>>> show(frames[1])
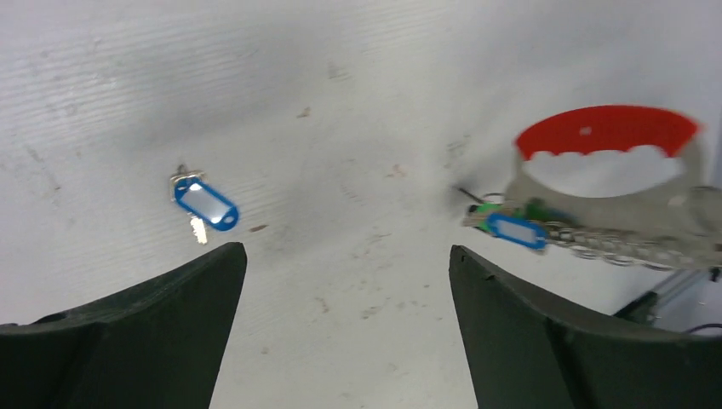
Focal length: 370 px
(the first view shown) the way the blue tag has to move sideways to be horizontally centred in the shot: right.
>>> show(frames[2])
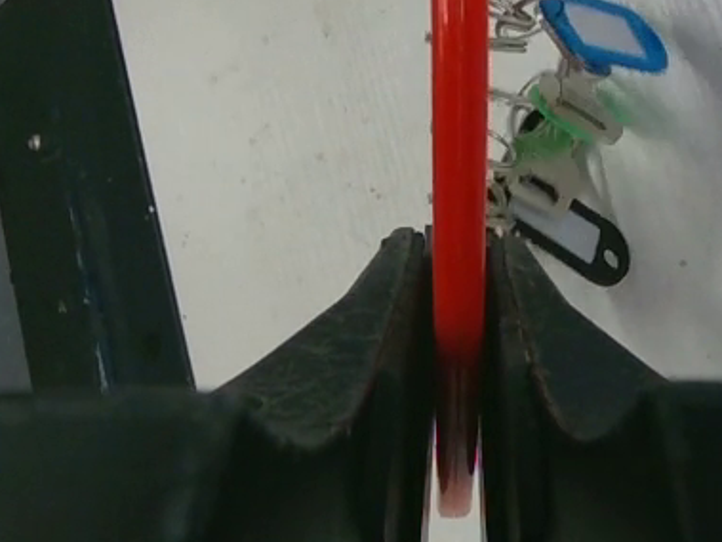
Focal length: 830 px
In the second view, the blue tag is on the right.
